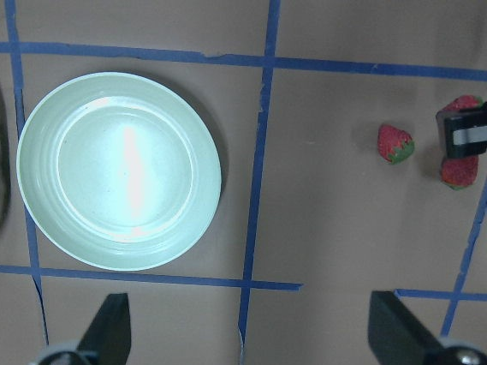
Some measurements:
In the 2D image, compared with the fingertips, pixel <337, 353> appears lower.
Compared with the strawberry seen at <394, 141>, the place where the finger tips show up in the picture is lower.
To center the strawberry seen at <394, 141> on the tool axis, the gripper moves 14.6 cm to the right and 5.1 cm up.
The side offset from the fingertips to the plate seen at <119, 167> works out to 11.9 cm to the left.
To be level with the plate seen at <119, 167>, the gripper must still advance 25.4 cm.
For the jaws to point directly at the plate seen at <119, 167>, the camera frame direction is up.
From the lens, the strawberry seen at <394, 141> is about 37.1 cm away.
